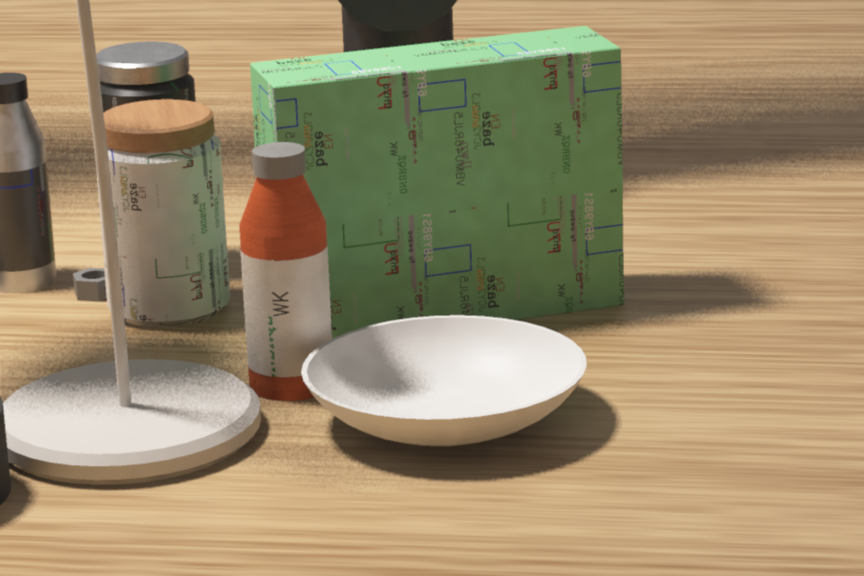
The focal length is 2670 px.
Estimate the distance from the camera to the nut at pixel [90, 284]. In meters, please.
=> Maybe 1.71 metres.
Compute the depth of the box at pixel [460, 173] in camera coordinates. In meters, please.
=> The camera is 1.61 metres from the box at pixel [460, 173].
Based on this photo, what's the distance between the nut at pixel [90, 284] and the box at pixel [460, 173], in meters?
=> I get 0.26 metres.
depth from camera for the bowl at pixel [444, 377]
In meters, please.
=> About 1.55 metres.
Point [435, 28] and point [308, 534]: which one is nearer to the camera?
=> Point [308, 534] is the nearer one.
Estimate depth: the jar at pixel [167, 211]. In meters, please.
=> 1.63 metres.
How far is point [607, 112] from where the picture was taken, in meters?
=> The camera is 1.63 metres from point [607, 112].
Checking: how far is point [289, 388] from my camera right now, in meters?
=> Roughly 1.54 metres from the viewpoint.
